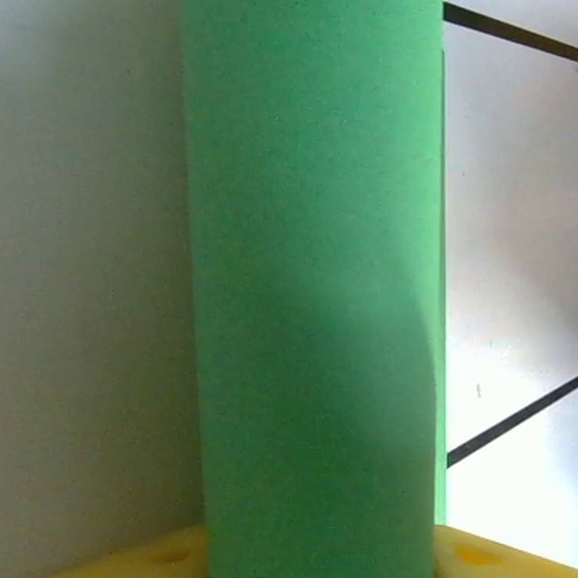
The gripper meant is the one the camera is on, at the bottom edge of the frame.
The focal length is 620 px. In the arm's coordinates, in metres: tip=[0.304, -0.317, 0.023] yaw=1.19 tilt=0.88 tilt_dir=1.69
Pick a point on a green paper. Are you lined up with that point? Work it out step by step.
Green paper: pixel (315, 45)
Spot straight below the gripper: (254, 526)
Error right in the image ≈ -0.025 m, after correcting for the viewing angle (in raw pixels, the point is right of the landing spot)
Error up in the image ≈ 0.063 m
Image right, in the arm's axes = (cos(yaw), sin(yaw)) = (cos(1.19), sin(1.19)) = (0.372, 0.928)
Image up, in the arm's axes = (-sin(yaw), cos(yaw)) = (-0.928, 0.372)
Move = error right * image right + error up * image up = -0.025 * (0.372, 0.928) + 0.063 * (-0.928, 0.372) = (-0.068, 0.000) m
New position = tip + move = (0.304, -0.317) + (-0.068, 0.000) = (0.236, -0.317) m
Distance to move = sqrt((-0.068)^2 + 0.000^2) = 0.068 m
Lined up (within 0.02 m)? 0.068 >= 0.02, so no
